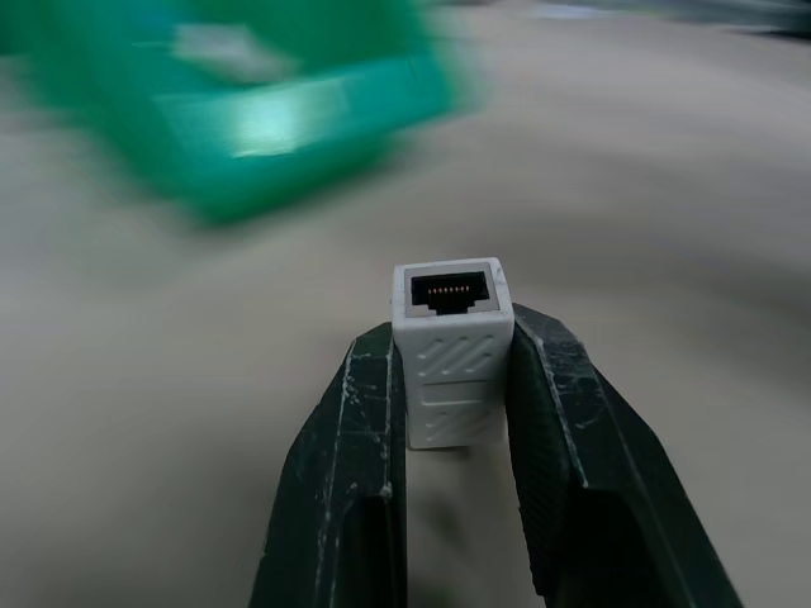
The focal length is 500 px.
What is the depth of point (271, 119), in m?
0.151
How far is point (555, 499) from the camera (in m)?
0.061
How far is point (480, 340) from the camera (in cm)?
8.4
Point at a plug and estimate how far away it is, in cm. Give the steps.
Position in the image: (451, 307)
Opposite edges: (447, 261), (465, 445)
Size in the image = sqrt((465 - 447)^2 + (445 - 261)^2) = 185 px
Physical size ≈ 3.6 cm
Distance = focal length * physical size / size in the image = 500 * 3.6 / 185 = 9.7 cm
